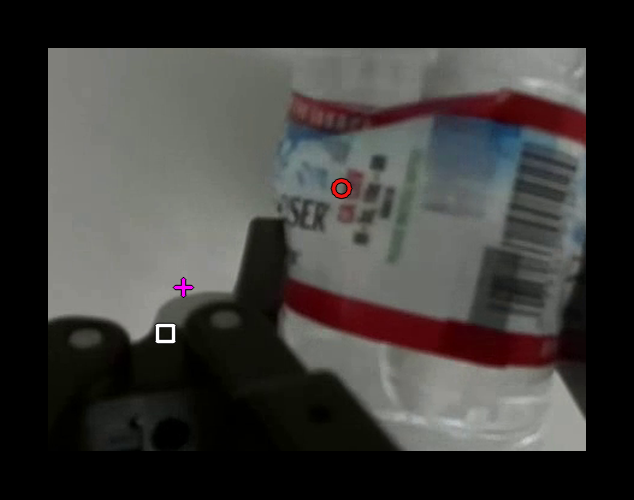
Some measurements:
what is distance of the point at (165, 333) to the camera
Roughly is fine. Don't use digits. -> five inches
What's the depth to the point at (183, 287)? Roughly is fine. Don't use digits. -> eight inches
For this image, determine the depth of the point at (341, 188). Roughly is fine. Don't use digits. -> six inches
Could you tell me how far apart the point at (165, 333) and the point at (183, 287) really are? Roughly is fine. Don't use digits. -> three inches
